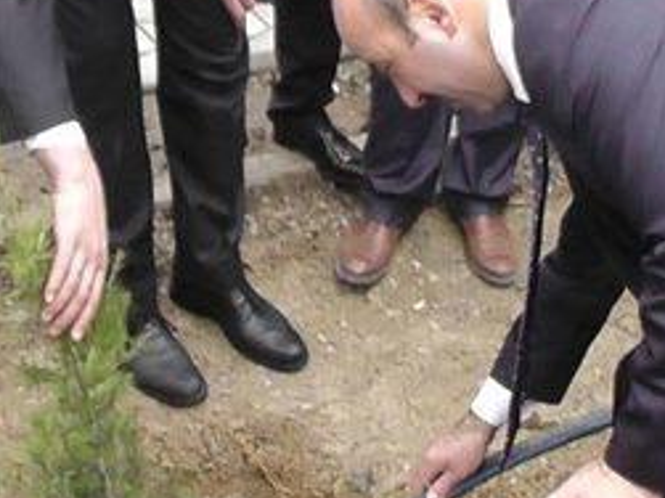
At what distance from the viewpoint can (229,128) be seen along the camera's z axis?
13.0ft

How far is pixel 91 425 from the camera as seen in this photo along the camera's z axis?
302cm

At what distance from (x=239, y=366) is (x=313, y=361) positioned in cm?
20

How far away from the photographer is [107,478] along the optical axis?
3085 millimetres

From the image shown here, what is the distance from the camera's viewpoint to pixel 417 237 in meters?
4.64

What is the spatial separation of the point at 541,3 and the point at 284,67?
2.48m

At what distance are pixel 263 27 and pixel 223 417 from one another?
2230mm

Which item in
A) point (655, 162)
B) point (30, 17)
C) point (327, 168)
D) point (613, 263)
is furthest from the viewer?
point (327, 168)

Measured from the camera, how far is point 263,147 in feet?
16.3

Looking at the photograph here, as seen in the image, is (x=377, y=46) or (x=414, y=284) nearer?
(x=377, y=46)

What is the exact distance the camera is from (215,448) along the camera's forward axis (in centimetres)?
382

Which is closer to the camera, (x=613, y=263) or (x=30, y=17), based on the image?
(x=613, y=263)

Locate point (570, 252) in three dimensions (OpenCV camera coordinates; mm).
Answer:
(438, 7, 2934)

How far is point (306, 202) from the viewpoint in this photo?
15.8 feet

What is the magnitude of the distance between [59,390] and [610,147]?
3.96 ft

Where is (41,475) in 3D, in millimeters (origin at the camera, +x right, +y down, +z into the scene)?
(-574, 447, 3161)

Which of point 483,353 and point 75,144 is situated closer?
point 75,144

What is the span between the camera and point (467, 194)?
454 cm

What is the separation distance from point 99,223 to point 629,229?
3.33ft

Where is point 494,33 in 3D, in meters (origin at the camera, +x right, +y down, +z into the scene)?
(0.25, -0.33, 2.49)

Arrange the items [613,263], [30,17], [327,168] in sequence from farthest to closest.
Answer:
[327,168], [30,17], [613,263]

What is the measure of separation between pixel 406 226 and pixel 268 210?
45 centimetres

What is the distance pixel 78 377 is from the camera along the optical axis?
9.71ft
